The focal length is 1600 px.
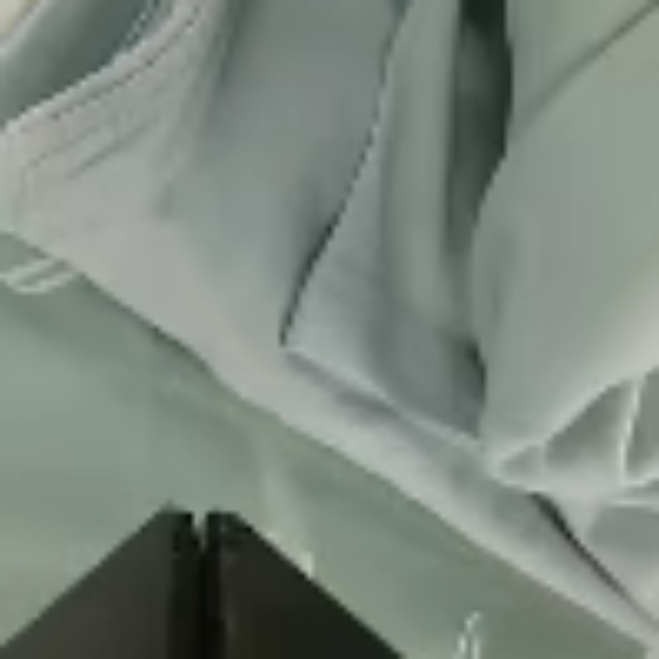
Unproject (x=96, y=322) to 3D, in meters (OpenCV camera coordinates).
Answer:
(-0.050, -0.001, 0.339)

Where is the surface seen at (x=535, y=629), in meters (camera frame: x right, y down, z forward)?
(0.054, 0.079, 0.428)

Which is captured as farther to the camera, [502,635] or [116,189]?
[502,635]

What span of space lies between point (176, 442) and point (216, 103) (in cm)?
7.6

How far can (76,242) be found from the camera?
335 mm

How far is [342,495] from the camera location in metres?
0.384

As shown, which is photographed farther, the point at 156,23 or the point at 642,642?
the point at 642,642

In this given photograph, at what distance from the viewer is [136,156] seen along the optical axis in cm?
34.4

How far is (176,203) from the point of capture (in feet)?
1.150

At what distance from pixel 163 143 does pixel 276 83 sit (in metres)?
0.035

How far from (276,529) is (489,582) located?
73mm

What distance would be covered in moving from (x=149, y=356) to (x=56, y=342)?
0.077 feet

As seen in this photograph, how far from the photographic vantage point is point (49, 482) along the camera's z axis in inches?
13.10

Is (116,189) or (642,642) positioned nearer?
(116,189)

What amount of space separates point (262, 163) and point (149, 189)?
0.103 ft

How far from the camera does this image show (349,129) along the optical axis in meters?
0.379

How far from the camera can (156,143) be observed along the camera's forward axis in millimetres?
347

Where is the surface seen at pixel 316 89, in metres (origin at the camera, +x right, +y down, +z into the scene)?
(-0.003, -0.056, 0.373)

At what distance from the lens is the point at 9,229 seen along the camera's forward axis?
0.325m

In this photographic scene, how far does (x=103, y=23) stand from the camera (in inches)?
13.25

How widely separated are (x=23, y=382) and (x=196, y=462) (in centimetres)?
4.8
